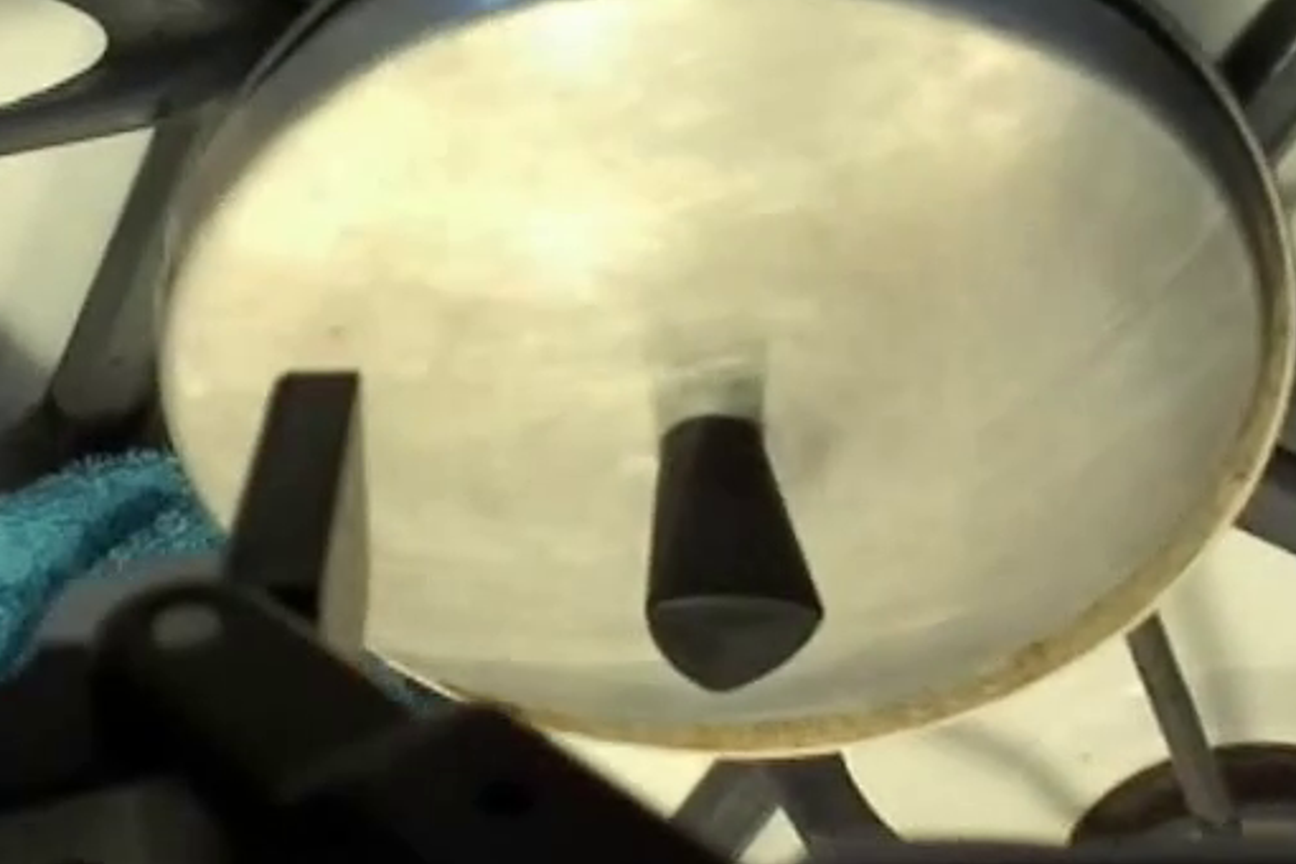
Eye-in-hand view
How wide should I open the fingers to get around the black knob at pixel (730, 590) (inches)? 0.7 inches.
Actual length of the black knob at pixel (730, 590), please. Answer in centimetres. 3.3 centimetres.
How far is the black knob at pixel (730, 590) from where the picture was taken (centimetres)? 22.3 centimetres.
